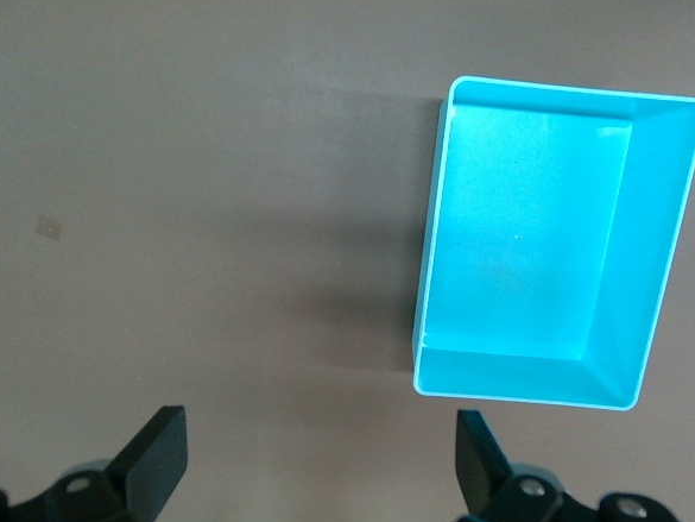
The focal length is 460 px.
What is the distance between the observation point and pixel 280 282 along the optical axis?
565 mm

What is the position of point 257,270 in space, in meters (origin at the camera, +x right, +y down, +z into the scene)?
(-0.110, 0.011, 0.562)

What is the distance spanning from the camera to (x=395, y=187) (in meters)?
0.536

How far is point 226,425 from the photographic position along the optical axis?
0.609 metres

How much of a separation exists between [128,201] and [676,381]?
72.1 cm

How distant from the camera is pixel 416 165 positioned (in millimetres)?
530

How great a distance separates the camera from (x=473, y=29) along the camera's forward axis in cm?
49.6

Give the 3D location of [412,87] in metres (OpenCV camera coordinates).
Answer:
(0.074, -0.195, 0.512)

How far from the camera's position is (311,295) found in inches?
22.34

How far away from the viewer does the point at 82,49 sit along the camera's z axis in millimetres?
511

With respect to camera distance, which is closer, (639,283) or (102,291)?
(639,283)

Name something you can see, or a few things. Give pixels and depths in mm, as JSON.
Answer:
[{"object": "blue box", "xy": [555, 240], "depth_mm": 544}]

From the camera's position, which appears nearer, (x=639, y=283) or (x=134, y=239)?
(x=639, y=283)

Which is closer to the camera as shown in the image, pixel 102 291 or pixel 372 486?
pixel 102 291

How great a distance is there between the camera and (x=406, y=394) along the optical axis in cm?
59.3

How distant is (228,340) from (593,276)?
0.457 metres

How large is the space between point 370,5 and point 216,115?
20.9cm

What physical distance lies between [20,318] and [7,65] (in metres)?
0.300
